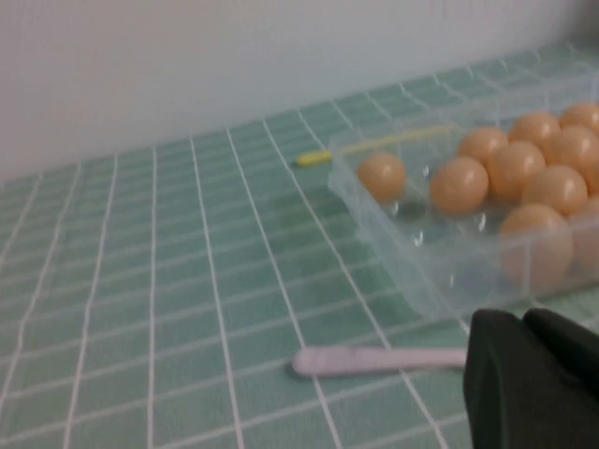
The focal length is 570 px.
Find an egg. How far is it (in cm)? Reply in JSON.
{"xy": [460, 181], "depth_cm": 45.4}
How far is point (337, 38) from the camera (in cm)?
73.6
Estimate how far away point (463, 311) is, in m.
0.36
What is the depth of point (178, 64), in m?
0.71
